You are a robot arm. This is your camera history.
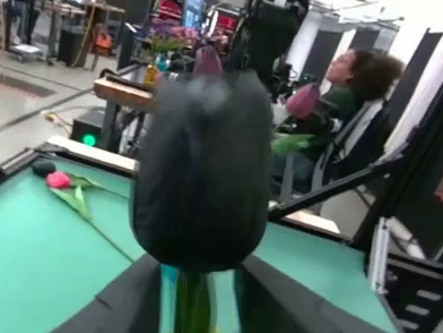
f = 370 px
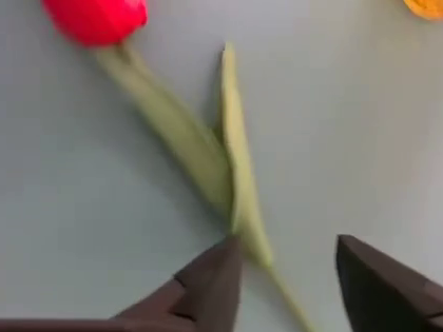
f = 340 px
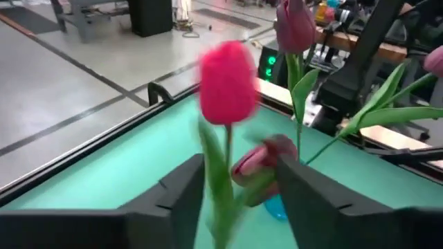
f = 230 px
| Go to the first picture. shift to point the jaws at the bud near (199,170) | Left: 0.3 cm; up: 3.3 cm. |
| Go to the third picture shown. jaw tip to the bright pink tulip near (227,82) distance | 4.4 cm. |
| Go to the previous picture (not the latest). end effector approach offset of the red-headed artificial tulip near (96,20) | 4.0 cm. |
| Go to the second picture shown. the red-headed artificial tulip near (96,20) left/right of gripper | Left. |
